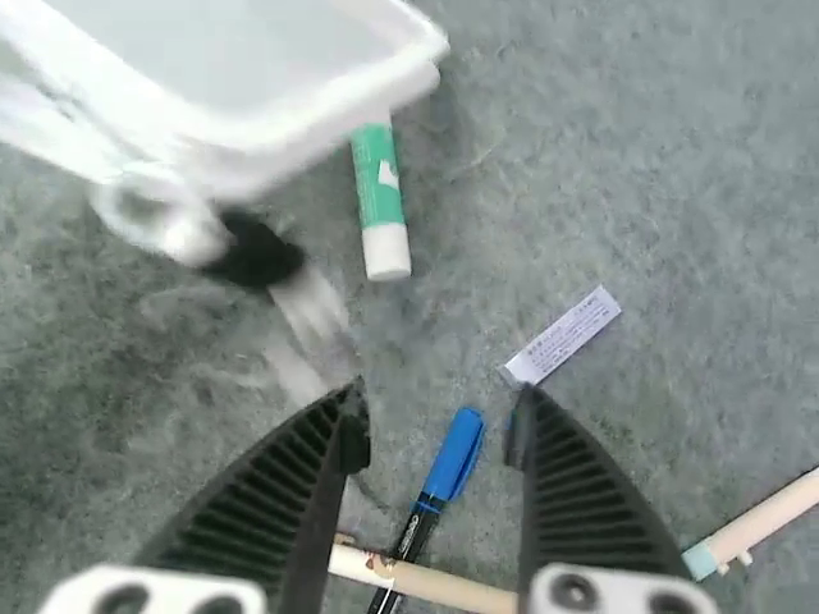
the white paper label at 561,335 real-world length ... 2.5 inches
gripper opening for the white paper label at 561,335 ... 0.6 inches
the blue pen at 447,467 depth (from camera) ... 9.5 inches
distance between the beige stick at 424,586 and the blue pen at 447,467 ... 1.8 inches
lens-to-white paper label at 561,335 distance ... 10.5 inches
